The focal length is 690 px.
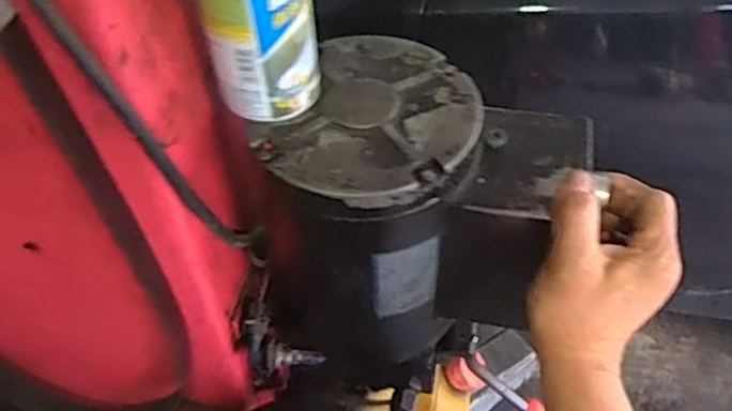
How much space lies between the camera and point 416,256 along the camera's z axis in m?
0.47

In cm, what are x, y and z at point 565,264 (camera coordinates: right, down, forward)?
(12.1, 3.6, 42.0)

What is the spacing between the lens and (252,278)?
59.1 centimetres

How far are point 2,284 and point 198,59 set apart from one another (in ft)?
0.88

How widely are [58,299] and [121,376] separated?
0.11 metres

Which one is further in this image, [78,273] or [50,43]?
[78,273]

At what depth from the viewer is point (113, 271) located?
0.52 m

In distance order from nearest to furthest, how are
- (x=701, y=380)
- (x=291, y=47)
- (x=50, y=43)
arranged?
(x=50, y=43) < (x=291, y=47) < (x=701, y=380)

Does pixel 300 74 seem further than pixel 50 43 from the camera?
Yes

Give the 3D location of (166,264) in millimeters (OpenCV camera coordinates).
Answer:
(-144, 43, 497)

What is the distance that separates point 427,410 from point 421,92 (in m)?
0.34

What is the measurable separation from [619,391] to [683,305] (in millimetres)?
1360

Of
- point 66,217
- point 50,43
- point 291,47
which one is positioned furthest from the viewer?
point 66,217

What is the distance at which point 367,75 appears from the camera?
1.607 ft

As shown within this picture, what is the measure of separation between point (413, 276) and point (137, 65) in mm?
227

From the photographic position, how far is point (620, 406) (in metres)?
0.41

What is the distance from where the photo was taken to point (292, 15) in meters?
0.41

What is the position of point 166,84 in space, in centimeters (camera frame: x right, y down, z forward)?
(-11.8, -7.2, 40.7)

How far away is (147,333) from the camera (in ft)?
1.91

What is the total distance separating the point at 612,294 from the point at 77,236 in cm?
36.6

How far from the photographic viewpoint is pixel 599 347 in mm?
422

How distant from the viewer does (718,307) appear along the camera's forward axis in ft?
5.29

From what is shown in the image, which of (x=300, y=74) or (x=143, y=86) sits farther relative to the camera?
(x=300, y=74)
